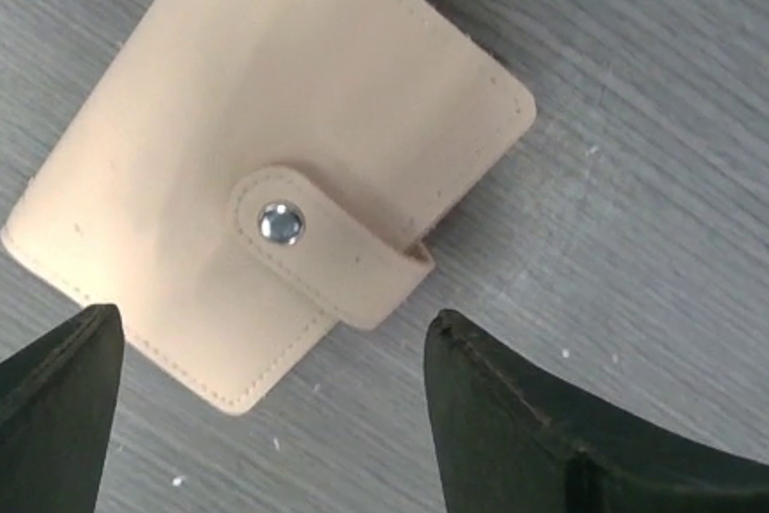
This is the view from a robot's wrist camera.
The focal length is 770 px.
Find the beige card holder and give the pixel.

<214, 177>

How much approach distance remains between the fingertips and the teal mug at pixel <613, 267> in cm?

I can't tell, because I don't see any teal mug.

